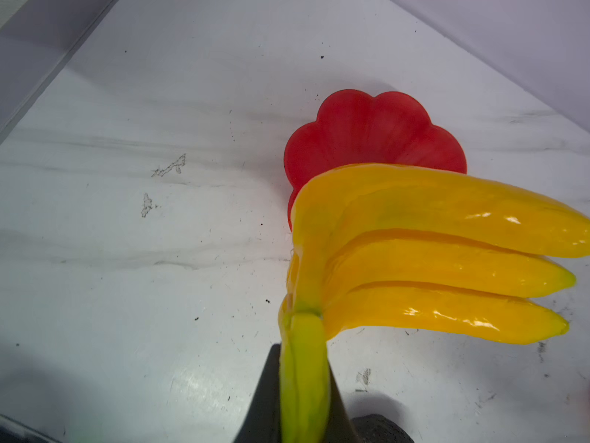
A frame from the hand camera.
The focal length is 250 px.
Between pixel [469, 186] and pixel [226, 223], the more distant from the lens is pixel [226, 223].
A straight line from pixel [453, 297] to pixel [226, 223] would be 254 mm long.
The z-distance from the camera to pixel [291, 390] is 65 mm.
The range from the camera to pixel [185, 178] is 320 mm.
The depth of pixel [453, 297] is 151 mm.
